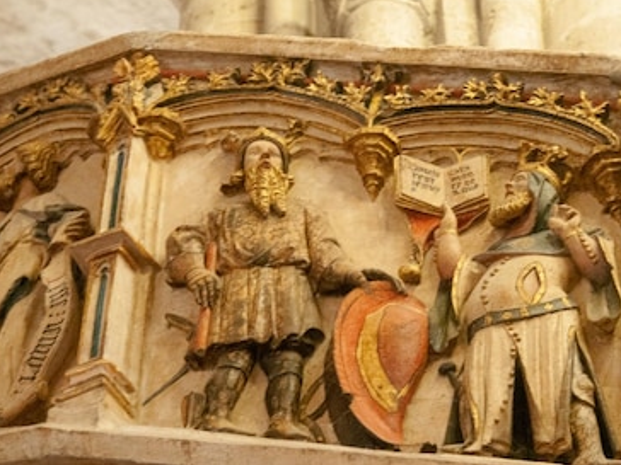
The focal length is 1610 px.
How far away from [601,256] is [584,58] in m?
0.78

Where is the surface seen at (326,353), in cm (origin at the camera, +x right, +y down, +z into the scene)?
(5, 35, 465)

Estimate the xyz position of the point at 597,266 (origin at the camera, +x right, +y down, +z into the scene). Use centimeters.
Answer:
(83, 10, 465)

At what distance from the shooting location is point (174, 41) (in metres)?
5.35

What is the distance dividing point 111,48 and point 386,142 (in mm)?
1013

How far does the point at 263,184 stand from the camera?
499cm

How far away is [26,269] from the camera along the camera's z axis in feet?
16.7

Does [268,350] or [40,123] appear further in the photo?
[40,123]

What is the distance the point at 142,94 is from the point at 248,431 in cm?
130

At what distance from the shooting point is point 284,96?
17.2 ft

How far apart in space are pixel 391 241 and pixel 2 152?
1.43m

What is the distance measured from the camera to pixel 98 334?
4637mm

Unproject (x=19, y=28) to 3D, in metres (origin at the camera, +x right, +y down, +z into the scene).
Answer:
(-2.07, -1.46, 11.67)

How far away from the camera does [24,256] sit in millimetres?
5122

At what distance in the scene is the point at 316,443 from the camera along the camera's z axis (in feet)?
13.9

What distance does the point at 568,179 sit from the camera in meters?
4.95

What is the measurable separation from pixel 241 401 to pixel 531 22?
3.17 meters

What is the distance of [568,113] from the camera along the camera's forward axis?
5.05m

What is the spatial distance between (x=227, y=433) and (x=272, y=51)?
145cm
